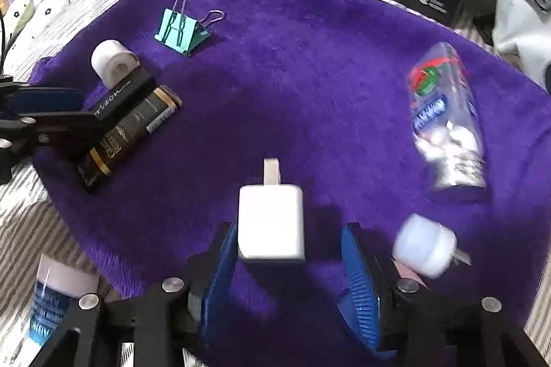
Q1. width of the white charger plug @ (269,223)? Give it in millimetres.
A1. 25 mm

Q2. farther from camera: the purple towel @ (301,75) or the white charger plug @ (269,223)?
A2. the purple towel

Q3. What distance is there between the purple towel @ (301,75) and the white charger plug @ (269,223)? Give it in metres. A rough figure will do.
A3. 0.10 m

